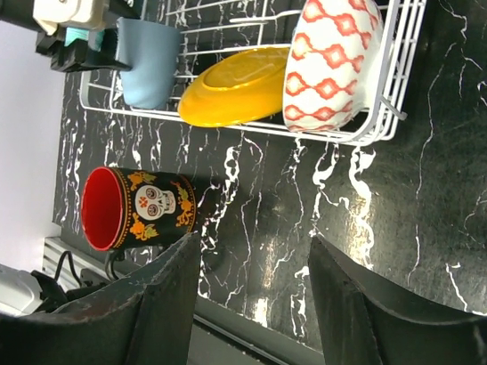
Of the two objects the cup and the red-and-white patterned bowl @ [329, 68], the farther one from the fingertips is the cup.
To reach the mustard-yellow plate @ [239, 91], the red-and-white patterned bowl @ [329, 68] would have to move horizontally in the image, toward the left.
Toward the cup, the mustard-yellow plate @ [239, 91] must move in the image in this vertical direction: down.
